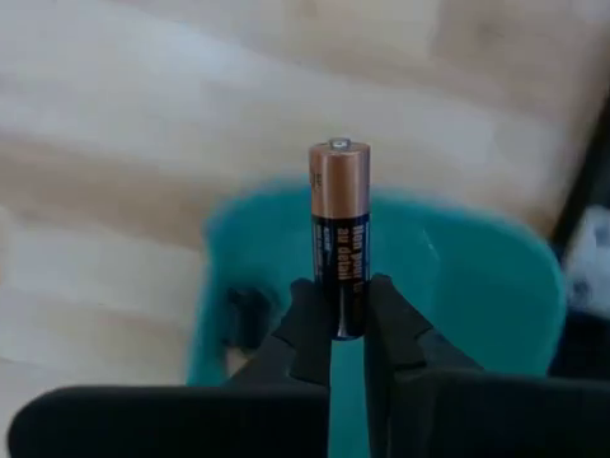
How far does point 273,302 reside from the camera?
0.233 meters

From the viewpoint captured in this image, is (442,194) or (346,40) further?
(442,194)

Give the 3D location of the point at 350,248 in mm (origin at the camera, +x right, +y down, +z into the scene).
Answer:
(10, 4, 92)

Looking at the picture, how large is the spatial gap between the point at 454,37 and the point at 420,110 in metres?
0.041

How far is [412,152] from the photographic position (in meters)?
0.231

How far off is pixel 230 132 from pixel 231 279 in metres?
0.079

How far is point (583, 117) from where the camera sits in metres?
0.241

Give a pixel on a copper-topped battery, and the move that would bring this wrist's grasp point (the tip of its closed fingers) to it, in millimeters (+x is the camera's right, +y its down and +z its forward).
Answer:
(341, 229), offset (2, -20, -18)

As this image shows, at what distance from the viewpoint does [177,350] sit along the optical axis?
235mm

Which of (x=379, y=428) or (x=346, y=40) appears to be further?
(x=346, y=40)

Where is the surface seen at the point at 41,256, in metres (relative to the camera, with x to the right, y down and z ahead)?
(-0.142, 0.015, 0.213)

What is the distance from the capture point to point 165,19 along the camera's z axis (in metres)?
0.199

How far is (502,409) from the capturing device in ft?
0.121

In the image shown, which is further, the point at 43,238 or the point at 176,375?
the point at 176,375

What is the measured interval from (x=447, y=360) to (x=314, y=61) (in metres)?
0.183

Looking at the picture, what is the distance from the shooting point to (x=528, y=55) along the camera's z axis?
0.229m

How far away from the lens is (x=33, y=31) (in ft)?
0.628

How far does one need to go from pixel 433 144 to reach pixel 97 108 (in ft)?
0.587
